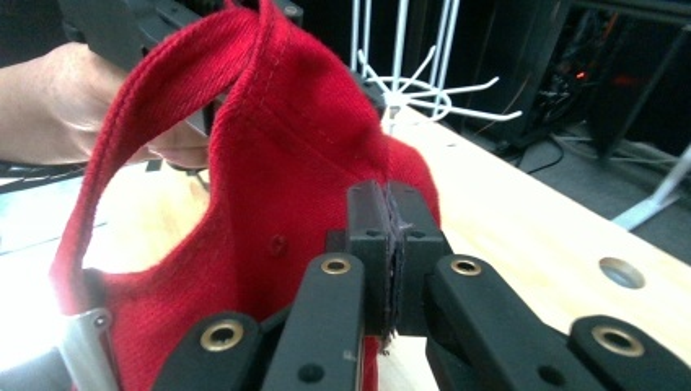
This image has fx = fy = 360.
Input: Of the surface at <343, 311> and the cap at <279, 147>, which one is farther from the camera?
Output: the cap at <279, 147>
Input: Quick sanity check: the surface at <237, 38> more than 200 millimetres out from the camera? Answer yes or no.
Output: no
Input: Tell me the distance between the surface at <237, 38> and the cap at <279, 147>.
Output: 3.9 centimetres
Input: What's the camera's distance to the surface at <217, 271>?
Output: 9.9 centimetres
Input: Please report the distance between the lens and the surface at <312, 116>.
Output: 10.3 centimetres
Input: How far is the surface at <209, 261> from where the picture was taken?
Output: 9.6 centimetres
